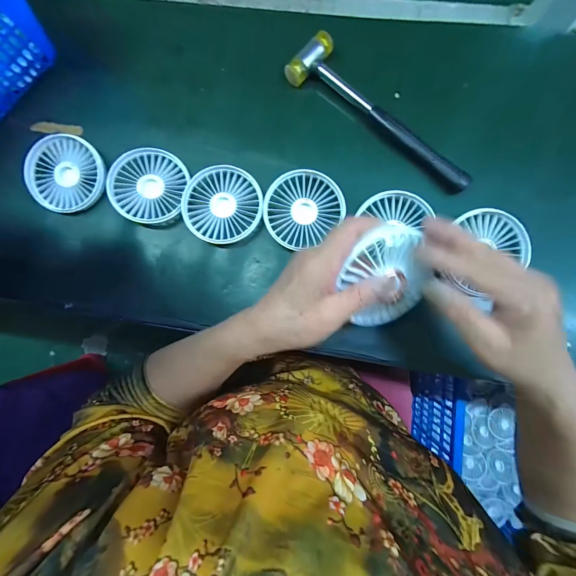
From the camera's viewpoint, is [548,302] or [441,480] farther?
[441,480]

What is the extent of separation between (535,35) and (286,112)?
29.5 cm

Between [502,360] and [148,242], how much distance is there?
36.2 centimetres

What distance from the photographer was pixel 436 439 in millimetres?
717

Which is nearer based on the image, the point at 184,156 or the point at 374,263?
the point at 374,263

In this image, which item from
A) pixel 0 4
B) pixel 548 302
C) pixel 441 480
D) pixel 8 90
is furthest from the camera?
pixel 8 90

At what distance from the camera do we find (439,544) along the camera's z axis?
0.188 metres

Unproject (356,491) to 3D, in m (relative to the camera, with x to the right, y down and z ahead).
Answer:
(0.045, 0.133, 0.189)

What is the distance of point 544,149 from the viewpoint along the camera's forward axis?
303mm

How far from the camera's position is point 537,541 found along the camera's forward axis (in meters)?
0.250

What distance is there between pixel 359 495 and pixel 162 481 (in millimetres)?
124

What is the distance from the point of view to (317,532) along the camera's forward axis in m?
0.159

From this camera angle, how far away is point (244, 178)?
0.330m

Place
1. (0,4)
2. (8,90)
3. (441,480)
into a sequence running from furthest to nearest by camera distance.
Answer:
(8,90), (0,4), (441,480)

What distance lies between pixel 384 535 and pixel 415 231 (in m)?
0.199

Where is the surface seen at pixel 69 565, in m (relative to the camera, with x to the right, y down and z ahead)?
(-0.097, 0.123, 0.128)

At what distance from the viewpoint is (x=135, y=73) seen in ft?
1.214

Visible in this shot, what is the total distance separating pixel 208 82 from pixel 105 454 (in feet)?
1.331

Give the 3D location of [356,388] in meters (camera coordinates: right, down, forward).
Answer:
(0.085, 0.125, 0.359)

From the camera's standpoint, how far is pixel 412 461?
241 millimetres

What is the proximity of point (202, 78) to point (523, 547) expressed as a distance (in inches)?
23.60

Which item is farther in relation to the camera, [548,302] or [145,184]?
[145,184]

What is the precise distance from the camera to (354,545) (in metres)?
0.158
